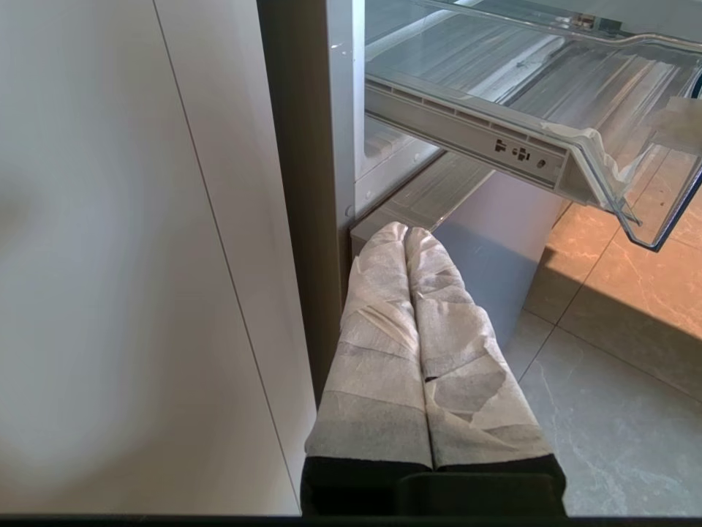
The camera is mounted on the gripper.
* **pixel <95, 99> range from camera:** 224 mm
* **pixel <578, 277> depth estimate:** 1384 mm
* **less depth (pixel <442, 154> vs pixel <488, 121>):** Pixel <488, 121>
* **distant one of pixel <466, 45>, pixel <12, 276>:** Pixel <466, 45>
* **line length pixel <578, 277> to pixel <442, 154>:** 1054 mm
